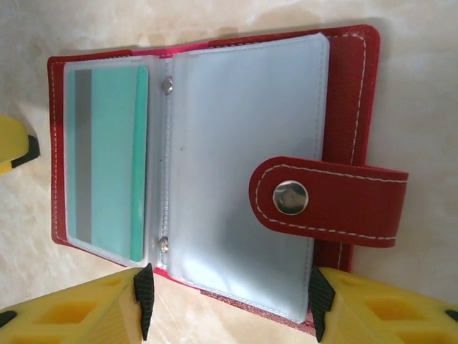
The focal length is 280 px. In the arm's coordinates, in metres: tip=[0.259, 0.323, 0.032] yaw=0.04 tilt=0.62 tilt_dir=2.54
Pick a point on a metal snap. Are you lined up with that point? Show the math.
Metal snap: at (290, 198)
Going straight down, the gripper lands at: (247, 267)
Gap right in the picture ~ 0.018 m
Gap up in the picture ~ 0.029 m
Picture right, in the arm's axes = (cos(yaw), sin(yaw)) = (cos(0.04), sin(0.04)) = (0.999, 0.040)
Picture up, in the arm's axes = (-sin(yaw), cos(yaw)) = (-0.040, 0.999)
Move = gap right * picture right + gap up * picture up = 0.018 * (0.999, 0.040) + 0.029 * (-0.040, 0.999) = (0.017, 0.030) m
Goal = tip + move = (0.259, 0.323) + (0.017, 0.030) = (0.276, 0.353) m
Distance to move = sqrt(0.017**2 + 0.030**2) = 0.034 m
Lined up (within 0.02 m)? 0.034 >= 0.02, so no
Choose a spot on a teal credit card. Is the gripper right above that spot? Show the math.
Teal credit card: at (107, 158)
Going straight down, the gripper lands at: (247, 267)
Gap right in the picture ~ -0.070 m
Gap up in the picture ~ 0.040 m
Picture right, in the arm's axes = (cos(yaw), sin(yaw)) = (cos(0.04), sin(0.04)) = (0.999, 0.040)
Picture up, in the arm's axes = (-sin(yaw), cos(yaw)) = (-0.040, 0.999)
Move = gap right * picture right + gap up * picture up = -0.070 * (0.999, 0.040) + 0.040 * (-0.040, 0.999) = (-0.072, 0.037) m
Goal = tip + move = (0.259, 0.323) + (-0.072, 0.037) = (0.187, 0.360) m
Distance to move = sqrt((-0.072)**2 + 0.037**2) = 0.081 m
Lined up (within 0.02 m)? 0.081 >= 0.02, so no
